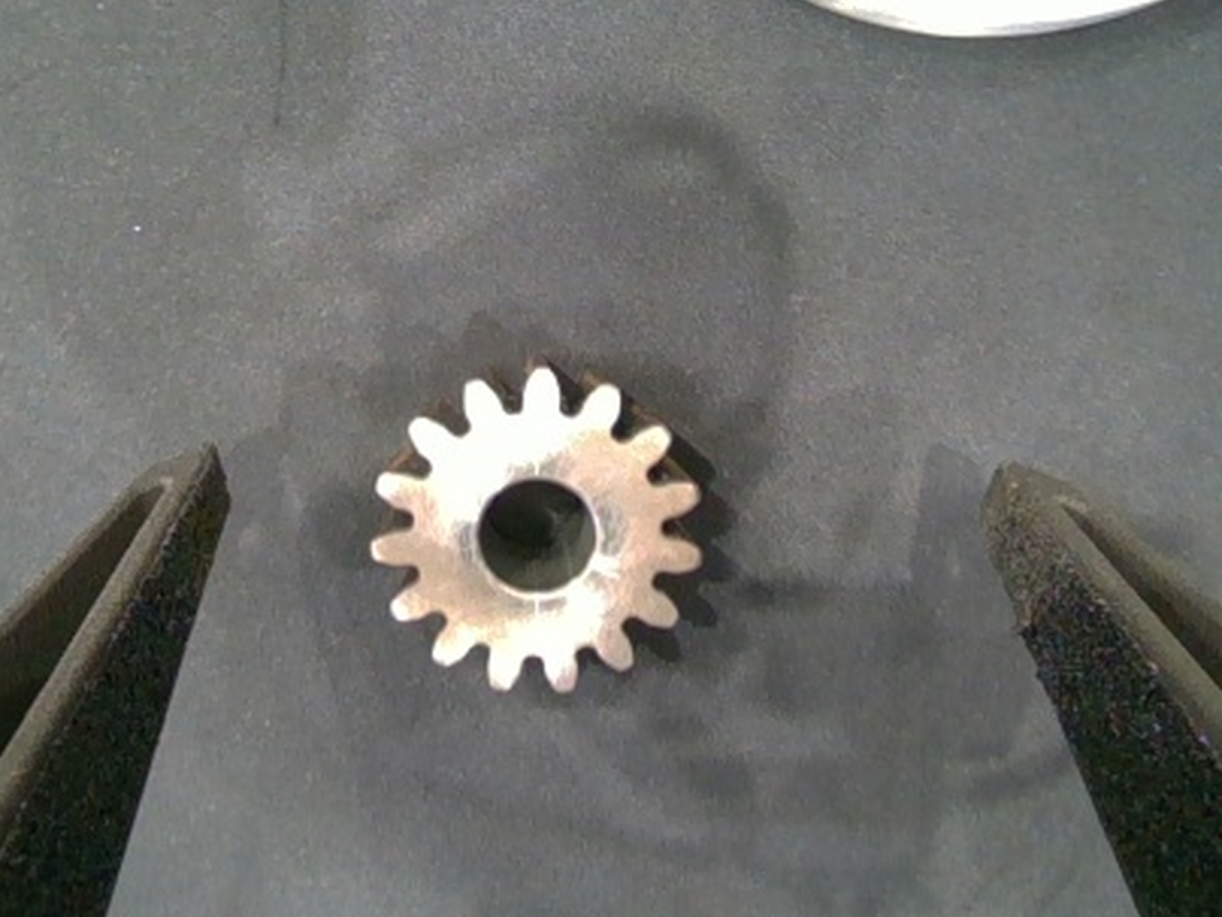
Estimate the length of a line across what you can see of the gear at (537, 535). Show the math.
Real size ≈ 3.6 cm
Edges: (532, 653), (545, 366)
Apparent size = √((545 − 532)² + (653 − 366)²) = 287 px
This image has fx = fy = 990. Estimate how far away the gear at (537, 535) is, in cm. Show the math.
Distance = focal length × real size ÷ apparent size = 990 × 3.6 ÷ 287 = 12.4 cm
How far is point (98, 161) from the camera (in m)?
0.138
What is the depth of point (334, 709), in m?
0.158
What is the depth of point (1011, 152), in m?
0.142
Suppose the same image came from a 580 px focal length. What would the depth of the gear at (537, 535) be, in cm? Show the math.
Distance = focal length × real size ÷ apparent size = 580 × 3.6 ÷ 287 = 7.3 cm
